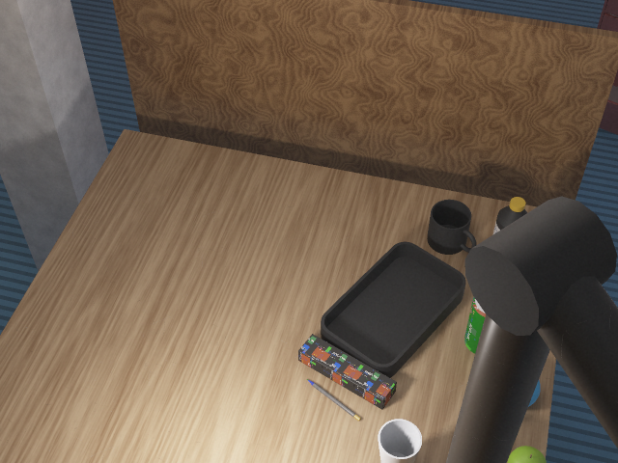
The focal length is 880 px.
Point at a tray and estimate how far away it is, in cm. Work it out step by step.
Position in the image: (393, 308)
Edge pixels: (360, 278), (427, 338)
Size in pixels = √((427 - 360)² + (338 - 278)²) = 90 px
True size ≈ 18.4 cm
Depth = focal length · true size / size in pixels = 880 · 18.4 / 90 = 179.9 cm
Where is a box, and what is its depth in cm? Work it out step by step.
Position in the image: (347, 371)
Edge pixels: (304, 345), (391, 397)
Size in pixels = √((391 - 304)² + (397 - 345)²) = 101 px
True size ≈ 19.4 cm
Depth = focal length · true size / size in pixels = 880 · 19.4 / 101 = 169.0 cm
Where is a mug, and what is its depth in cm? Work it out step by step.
Position in the image: (450, 219)
Edge pixels: (446, 199), (453, 254)
Size in pixels = √((453 - 446)² + (254 - 199)²) = 55 px
True size ≈ 11.7 cm
Depth = focal length · true size / size in pixels = 880 · 11.7 / 55 = 187.2 cm
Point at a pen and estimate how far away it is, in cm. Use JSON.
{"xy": [335, 400], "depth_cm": 164.7}
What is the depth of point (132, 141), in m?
2.12
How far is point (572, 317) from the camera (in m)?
0.86
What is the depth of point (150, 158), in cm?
208.1
